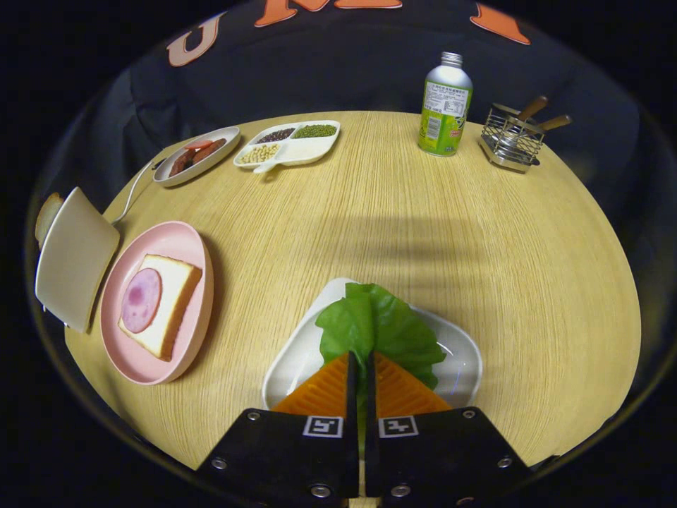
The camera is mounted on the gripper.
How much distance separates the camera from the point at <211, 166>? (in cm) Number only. 34
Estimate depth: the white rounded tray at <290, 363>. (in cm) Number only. 15
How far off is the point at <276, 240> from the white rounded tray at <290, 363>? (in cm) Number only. 14
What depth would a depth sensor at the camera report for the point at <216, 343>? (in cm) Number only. 17
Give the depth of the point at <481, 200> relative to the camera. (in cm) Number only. 23
